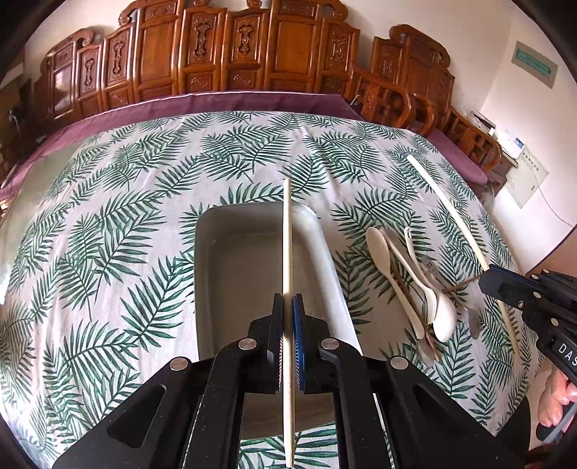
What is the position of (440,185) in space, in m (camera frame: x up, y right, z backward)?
(0.146, 0.369, -0.429)

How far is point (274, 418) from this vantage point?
0.154 metres

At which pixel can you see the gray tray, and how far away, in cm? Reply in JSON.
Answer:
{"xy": [230, 266], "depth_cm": 23.5}

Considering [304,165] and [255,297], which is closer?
[255,297]

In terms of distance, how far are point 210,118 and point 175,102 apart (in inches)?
21.90

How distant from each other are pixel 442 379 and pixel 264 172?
390 mm

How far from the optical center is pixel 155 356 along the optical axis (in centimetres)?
16.7

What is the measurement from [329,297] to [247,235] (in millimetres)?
118

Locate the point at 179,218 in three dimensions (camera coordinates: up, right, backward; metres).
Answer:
(0.035, -0.142, -0.263)

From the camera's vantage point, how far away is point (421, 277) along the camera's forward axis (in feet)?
0.868

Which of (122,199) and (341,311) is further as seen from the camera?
(122,199)

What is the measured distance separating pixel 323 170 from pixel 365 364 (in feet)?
1.112

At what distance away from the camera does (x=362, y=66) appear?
35.15 inches

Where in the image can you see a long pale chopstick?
(287, 238)

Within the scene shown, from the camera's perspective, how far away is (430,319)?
8.71 inches

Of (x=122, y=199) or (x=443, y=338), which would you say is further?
(x=122, y=199)

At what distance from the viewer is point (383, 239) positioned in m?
0.272

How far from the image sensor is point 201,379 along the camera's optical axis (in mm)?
67

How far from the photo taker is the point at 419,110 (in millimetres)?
659
